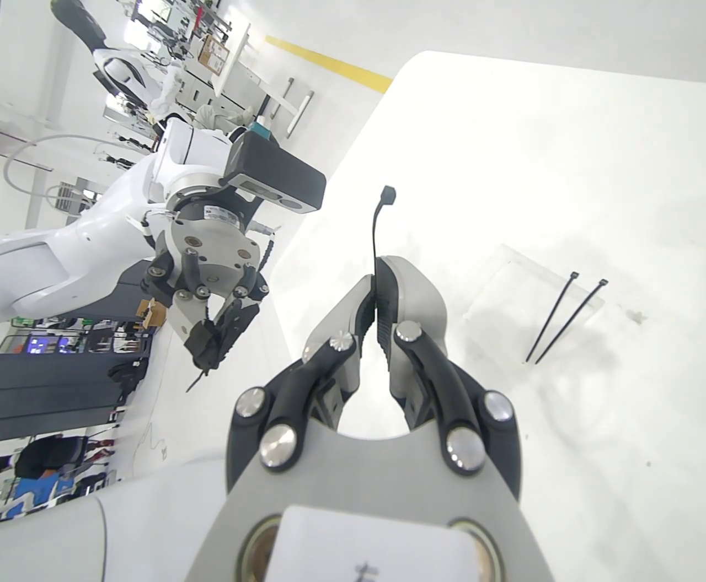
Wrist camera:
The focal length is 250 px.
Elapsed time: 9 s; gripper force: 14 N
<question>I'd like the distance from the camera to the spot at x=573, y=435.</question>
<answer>Roughly 0.207 metres.</answer>
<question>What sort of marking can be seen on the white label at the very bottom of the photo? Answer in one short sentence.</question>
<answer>It has a dark character-like mark on it.</answer>
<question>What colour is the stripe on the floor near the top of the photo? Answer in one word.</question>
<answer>Yellow</answer>
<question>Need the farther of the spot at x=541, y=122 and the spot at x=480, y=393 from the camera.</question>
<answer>The spot at x=541, y=122, by depth.</answer>
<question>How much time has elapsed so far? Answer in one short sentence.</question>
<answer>The elapsed time is 9 s.</answer>
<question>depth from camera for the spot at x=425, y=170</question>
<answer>The depth is 0.384 metres.</answer>
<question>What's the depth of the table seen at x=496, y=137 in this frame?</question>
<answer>Approximately 0.314 metres.</answer>
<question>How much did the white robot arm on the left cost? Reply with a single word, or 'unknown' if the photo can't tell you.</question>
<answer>Unknown</answer>
